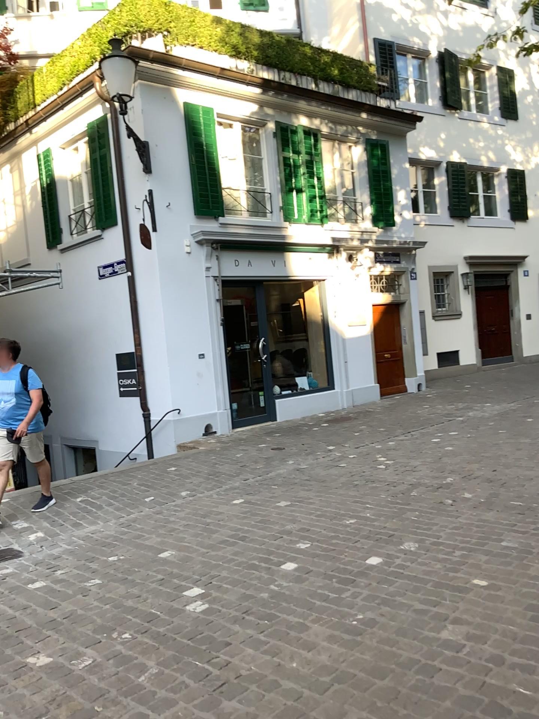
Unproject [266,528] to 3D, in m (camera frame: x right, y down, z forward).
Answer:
(-0.01, 1.34, 4.55)

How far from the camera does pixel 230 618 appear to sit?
9.85ft

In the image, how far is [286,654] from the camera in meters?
2.58

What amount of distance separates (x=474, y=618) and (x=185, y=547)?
2204mm

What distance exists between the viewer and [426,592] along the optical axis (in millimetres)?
3023

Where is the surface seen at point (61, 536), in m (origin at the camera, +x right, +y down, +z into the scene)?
(-1.72, 1.54, 5.00)

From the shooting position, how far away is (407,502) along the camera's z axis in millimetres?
4707

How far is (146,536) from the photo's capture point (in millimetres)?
4711

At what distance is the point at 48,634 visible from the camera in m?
2.99

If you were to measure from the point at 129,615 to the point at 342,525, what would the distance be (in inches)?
68.7

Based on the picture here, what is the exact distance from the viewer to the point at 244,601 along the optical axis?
10.5ft

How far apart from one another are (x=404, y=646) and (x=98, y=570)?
224 centimetres

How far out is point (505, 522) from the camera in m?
3.96

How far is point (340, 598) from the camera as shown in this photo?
3088mm

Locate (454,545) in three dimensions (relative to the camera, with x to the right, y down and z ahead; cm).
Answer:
(114, 118, 365)
